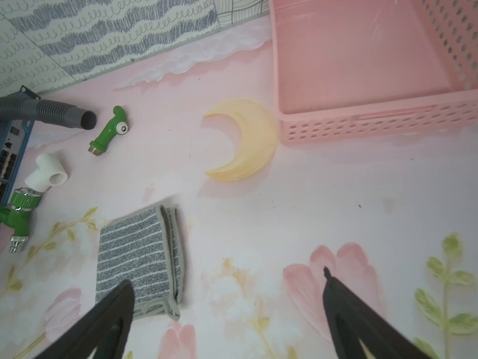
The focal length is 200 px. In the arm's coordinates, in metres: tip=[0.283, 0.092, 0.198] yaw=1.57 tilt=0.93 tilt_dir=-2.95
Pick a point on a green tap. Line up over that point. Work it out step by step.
Green tap: pixel (117, 126)
Spot straight below the gripper: (263, 284)
Gap right in the picture ~ -0.276 m
Gap up in the picture ~ 0.268 m
Picture right, in the arm's axes = (cos(yaw), sin(yaw)) = (cos(1.57), sin(1.57)) = (0.001, 1.000)
Picture up, in the arm's axes = (-sin(yaw), cos(yaw)) = (-1.000, 0.001)
Move = gap right * picture right + gap up * picture up = -0.276 * (0.001, 1.000) + 0.268 * (-1.000, 0.001) = (-0.268, -0.276) m
New position = tip + move = (0.283, 0.092) + (-0.268, -0.276) = (0.015, -0.184) m
Distance to move = sqrt((-0.268)**2 + (-0.276)**2) = 0.385 m
Lined up before moving (within 0.02 m)? 0.385 >= 0.02, so no
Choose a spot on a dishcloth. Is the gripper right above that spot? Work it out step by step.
Dishcloth: pixel (141, 255)
Spot straight below the gripper: (263, 284)
Gap right in the picture ~ -0.185 m
Gap up in the picture ~ 0.036 m
Picture right, in the arm's axes = (cos(yaw), sin(yaw)) = (cos(1.57), sin(1.57)) = (0.001, 1.000)
Picture up, in the arm's axes = (-sin(yaw), cos(yaw)) = (-1.000, 0.001)
Move = gap right * picture right + gap up * picture up = -0.185 * (0.001, 1.000) + 0.036 * (-1.000, 0.001) = (-0.036, -0.185) m
New position = tip + move = (0.283, 0.092) + (-0.036, -0.185) = (0.247, -0.093) m
Distance to move = sqrt((-0.036)**2 + (-0.185)**2) = 0.188 m
Lined up (within 0.02 m)? 0.188 >= 0.02, so no
